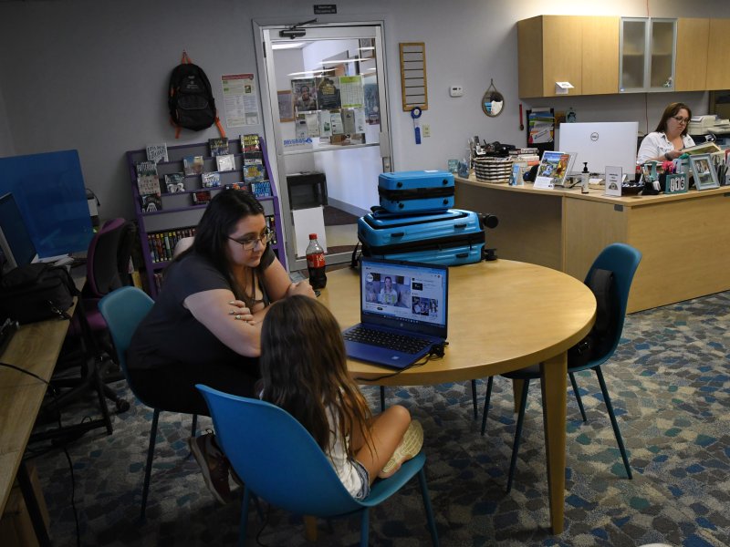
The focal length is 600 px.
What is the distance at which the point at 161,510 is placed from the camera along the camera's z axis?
7.36 feet

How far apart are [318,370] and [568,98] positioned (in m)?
5.50

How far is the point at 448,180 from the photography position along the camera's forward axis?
282 cm

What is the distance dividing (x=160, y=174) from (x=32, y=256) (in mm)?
1929

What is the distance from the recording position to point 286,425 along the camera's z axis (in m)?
1.31

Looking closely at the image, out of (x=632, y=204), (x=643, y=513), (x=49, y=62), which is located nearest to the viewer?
(x=643, y=513)

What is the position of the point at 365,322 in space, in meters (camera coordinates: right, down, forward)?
(0.00, 0.16, 2.01)

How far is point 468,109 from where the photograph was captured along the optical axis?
228 inches

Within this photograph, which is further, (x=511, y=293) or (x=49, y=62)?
(x=49, y=62)

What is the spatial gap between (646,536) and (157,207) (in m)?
4.18

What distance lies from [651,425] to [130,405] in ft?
8.30

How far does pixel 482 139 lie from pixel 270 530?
15.3 ft

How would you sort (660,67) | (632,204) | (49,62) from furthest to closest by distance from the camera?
1. (660,67)
2. (49,62)
3. (632,204)

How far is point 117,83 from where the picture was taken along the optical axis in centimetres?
482

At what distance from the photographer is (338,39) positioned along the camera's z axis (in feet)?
17.6

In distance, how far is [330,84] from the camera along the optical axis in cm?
549

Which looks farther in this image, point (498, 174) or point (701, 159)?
point (498, 174)

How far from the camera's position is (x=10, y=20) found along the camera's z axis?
454cm

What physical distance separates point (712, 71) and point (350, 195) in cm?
398

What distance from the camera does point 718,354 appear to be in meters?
3.18

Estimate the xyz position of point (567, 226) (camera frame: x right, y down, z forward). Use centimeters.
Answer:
(138, -32, 409)

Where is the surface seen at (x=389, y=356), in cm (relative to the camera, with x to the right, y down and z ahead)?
(7, 24, 175)

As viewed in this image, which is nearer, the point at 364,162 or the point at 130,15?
the point at 130,15
